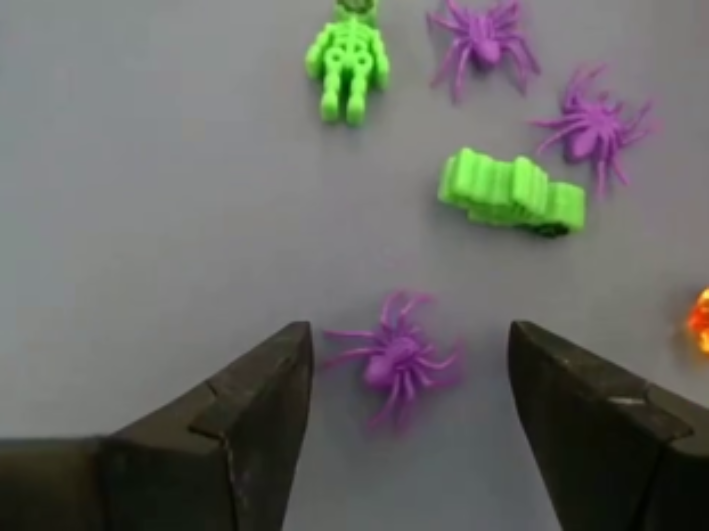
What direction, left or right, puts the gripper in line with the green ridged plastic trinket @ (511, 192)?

right

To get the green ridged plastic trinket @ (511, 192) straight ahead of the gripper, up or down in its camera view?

up

